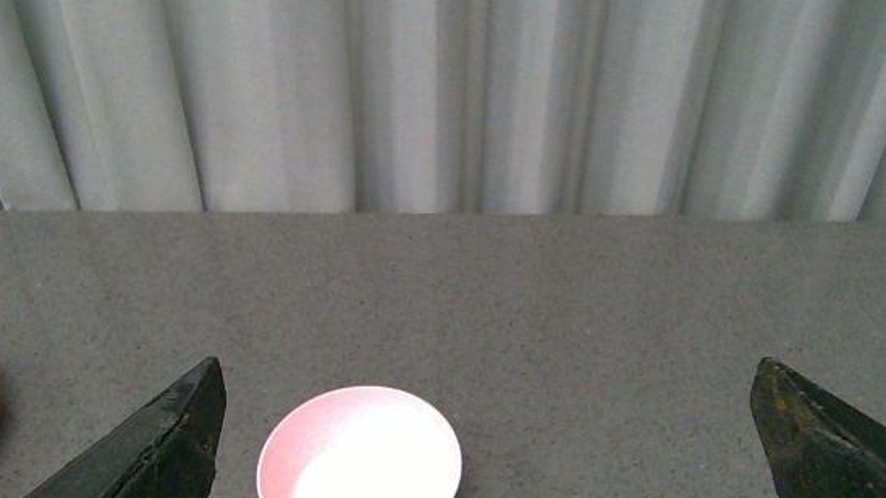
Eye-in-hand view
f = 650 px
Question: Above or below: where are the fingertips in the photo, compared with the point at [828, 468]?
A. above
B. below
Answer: A

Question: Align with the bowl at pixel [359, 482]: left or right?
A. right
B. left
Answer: B

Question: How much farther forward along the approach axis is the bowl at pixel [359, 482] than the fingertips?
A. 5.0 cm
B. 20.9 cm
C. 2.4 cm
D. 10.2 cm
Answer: B

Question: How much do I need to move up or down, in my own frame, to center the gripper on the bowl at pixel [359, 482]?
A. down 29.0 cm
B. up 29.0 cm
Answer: A

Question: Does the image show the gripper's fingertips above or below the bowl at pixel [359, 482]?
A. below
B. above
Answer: B

